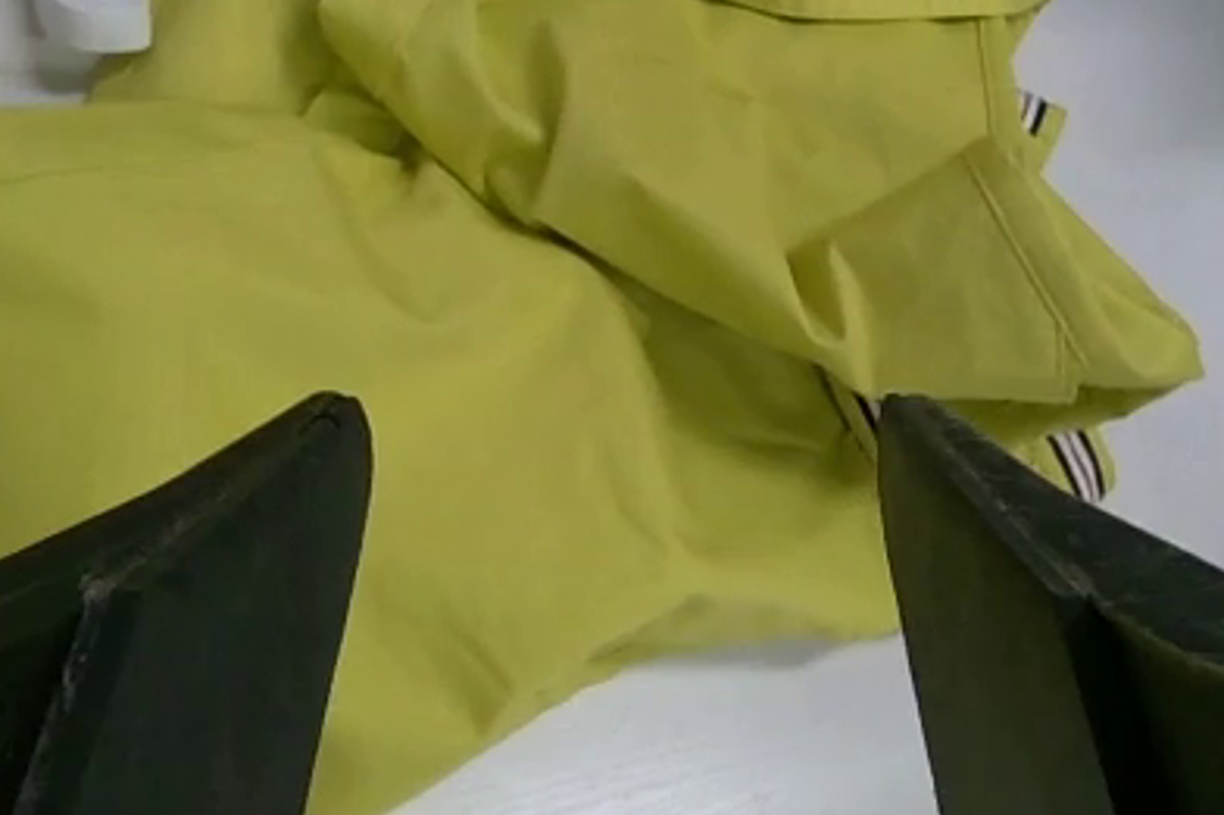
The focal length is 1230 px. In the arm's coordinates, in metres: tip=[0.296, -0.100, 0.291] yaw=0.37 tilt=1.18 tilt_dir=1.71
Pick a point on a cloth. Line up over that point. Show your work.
Cloth: at (572, 117)
Where the gripper would land: (226, 512)
Error right in the picture ≈ 0.091 m
Error up in the picture ≈ 0.128 m
Picture right, in the arm's axes = (cos(yaw), sin(yaw)) = (cos(0.37), sin(0.37)) = (0.932, 0.362)
Picture up, in the arm's axes = (-sin(yaw), cos(yaw)) = (-0.362, 0.932)
Move = error right · picture right + error up · picture up = 0.091 · (0.932, 0.362) + 0.128 · (-0.362, 0.932) = (0.038, 0.152) m
New position = tip + move = (0.296, -0.100) + (0.038, 0.152) = (0.334, 0.052) m
Distance to move = √(0.038² + 0.152²) = 0.157 m
Lined up to begin with (within 0.02 m)? 0.157 ≥ 0.02, so no
